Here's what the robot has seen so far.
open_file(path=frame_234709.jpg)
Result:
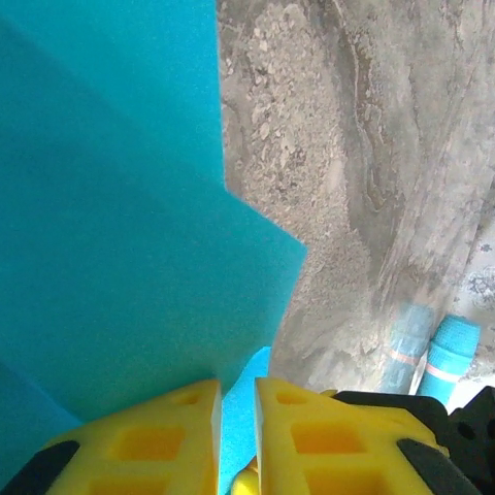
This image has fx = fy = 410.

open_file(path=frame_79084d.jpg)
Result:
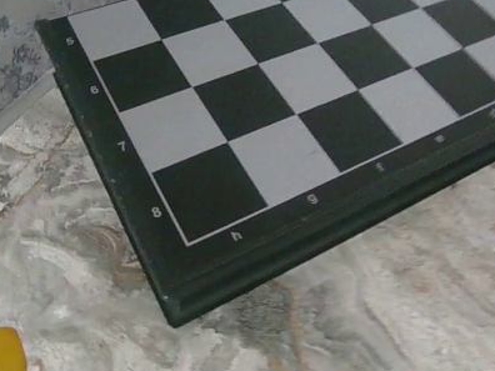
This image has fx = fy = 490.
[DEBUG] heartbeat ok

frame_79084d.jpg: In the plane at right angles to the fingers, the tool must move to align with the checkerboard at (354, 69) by five centimetres right and zero centimetres up.
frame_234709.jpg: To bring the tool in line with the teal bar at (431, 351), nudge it right.
